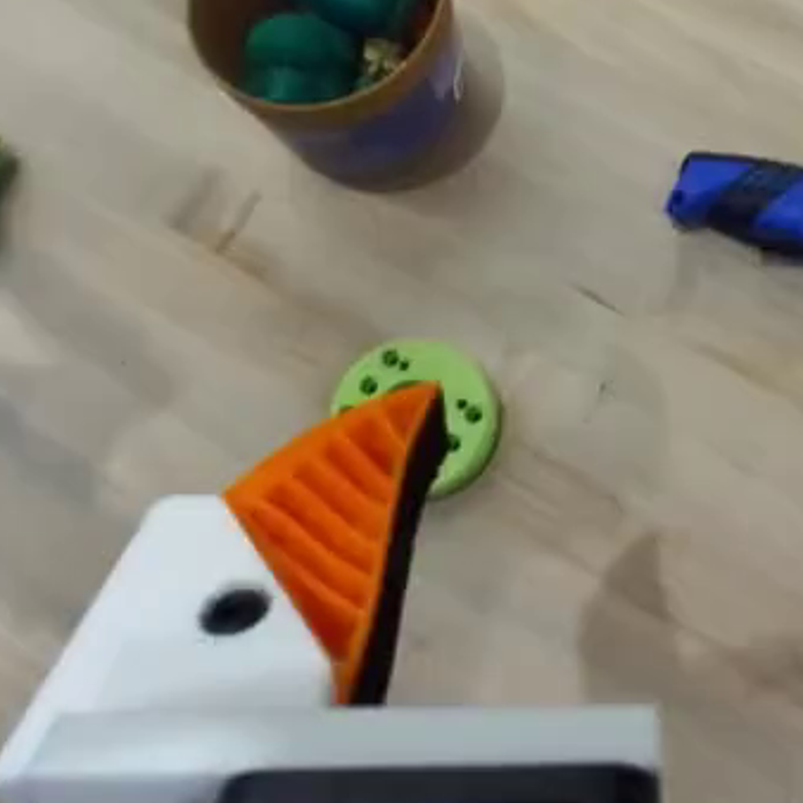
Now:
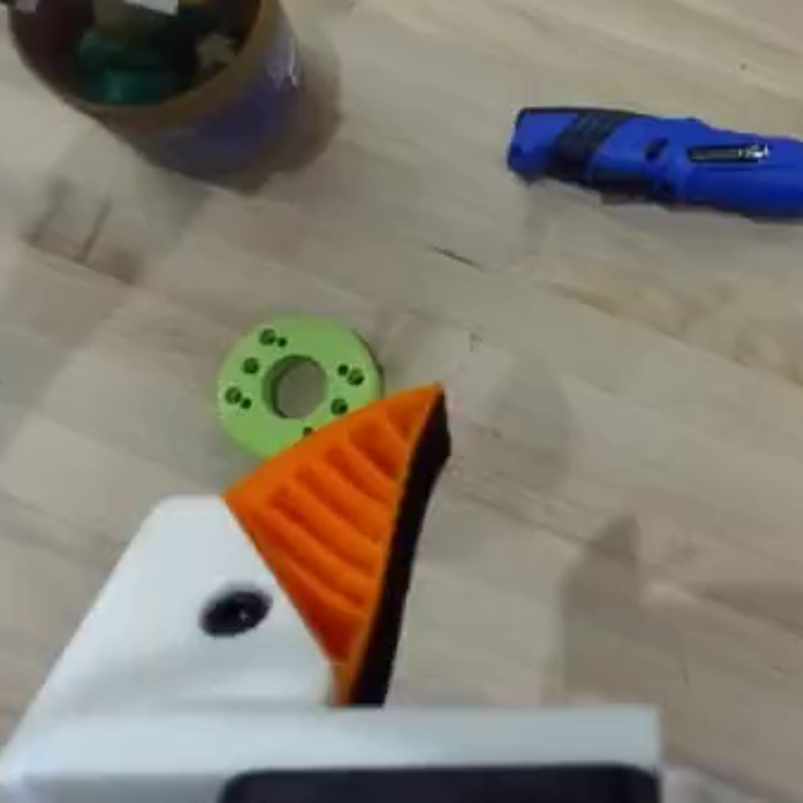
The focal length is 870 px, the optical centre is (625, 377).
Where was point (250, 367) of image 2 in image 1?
[368, 386]
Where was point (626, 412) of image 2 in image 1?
[758, 497]
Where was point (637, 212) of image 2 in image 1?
[801, 278]
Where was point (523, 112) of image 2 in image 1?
[692, 156]
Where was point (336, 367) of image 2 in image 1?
[455, 400]
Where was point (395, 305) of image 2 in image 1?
[525, 342]
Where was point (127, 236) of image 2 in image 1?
[267, 233]
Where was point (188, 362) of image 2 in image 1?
[308, 372]
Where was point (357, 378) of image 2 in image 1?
[474, 415]
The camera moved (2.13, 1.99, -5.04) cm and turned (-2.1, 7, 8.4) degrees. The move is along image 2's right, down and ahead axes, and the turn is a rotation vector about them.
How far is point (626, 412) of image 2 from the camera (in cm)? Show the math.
Match in image 1: (758, 497)
Lens distortion: small
Corrected for the turn = (758, 497) rotated by (2.1, -7, -8.4) degrees = (664, 451)
Shift in y = 451 - 412 = 39 px
Pixels from centre = 451 - 377 = 74 px
Depth = (focal length * move down - pixels from centre * move ahead) / shift = (870 * 1.99 - 74 * (-5.04)) / 39 = (1731.3 - (-372.96)) / 39 = 2104.26 / 39 = 54.0 cm
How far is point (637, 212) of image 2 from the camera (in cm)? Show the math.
Match in image 1: (801, 278)
Lens distortion: small
Corrected for the turn = (801, 278) rotated by (2.1, -7, -8.4) degrees = (675, 231)
Shift in x = 675 - 637 = 38 px
Pixels from centre = 675 - 625 = 50 px
Depth = (focal length * move right - pixels from centre * move ahead) / shift = (870 * 2.13 - 50 * (-5.04)) / 38 = (1853.1 - (-252)) / 38 = 2105.1 / 38 = 55.4 cm
